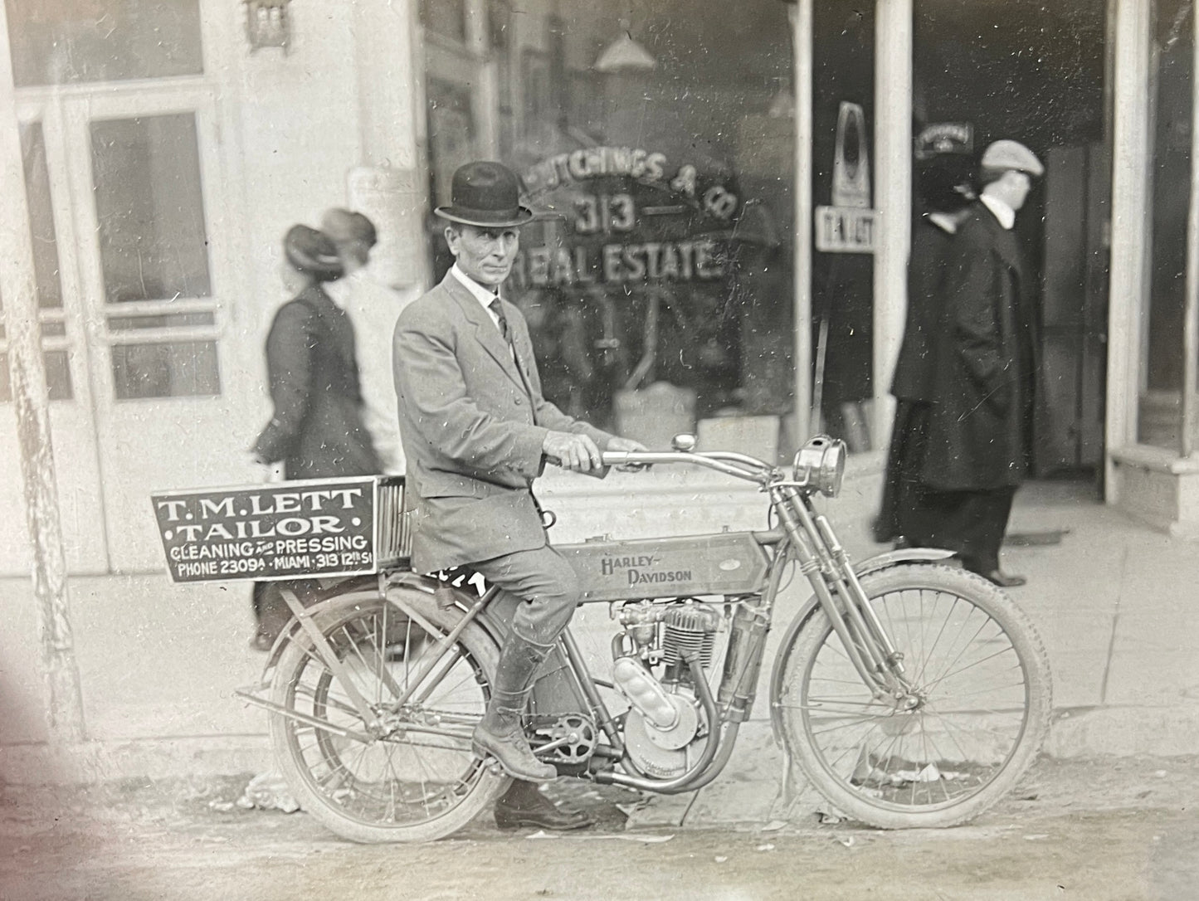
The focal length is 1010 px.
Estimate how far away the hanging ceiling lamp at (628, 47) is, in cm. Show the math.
Opposite edges: (593, 64), (656, 64)
Real size ~ 21.3 cm
Size in pixels = 656 - 593 = 63 px
Depth = focal length * real size / size in pixels = 1010 * 21.3 / 63 = 341.5 cm
